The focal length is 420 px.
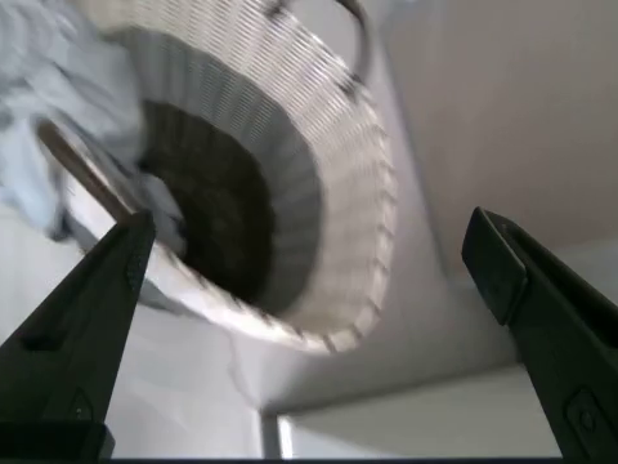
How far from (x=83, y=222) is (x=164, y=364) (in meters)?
0.391

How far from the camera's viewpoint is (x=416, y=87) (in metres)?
1.205

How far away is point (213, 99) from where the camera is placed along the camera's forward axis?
67.9 cm

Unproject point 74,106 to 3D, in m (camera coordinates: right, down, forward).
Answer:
(-0.201, -0.108, 0.348)

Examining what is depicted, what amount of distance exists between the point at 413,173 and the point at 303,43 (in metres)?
0.740

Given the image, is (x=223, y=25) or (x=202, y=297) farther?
(x=223, y=25)

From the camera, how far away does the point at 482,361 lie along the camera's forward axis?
1.118 metres

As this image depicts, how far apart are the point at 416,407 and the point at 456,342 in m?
0.374

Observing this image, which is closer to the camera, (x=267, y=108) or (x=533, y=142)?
(x=267, y=108)

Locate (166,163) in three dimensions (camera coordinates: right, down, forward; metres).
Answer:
(-0.285, -0.139, 0.834)

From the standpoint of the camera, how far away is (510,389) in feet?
2.797

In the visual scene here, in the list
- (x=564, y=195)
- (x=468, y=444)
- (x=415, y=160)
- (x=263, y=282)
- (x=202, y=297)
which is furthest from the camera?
(x=415, y=160)

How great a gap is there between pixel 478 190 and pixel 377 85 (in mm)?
427

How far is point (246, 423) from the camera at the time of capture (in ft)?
2.610

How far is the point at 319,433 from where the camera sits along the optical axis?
0.648 m

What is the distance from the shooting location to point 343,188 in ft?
1.911

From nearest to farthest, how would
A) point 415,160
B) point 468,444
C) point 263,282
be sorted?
point 468,444 < point 263,282 < point 415,160

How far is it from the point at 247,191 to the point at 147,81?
26.4 cm

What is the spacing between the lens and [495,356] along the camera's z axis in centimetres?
114.5

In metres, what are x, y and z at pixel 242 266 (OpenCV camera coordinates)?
(-0.127, 0.066, 0.816)

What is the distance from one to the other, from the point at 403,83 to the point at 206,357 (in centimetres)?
93.3

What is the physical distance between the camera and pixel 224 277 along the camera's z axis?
820 millimetres

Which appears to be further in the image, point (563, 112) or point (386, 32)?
point (386, 32)
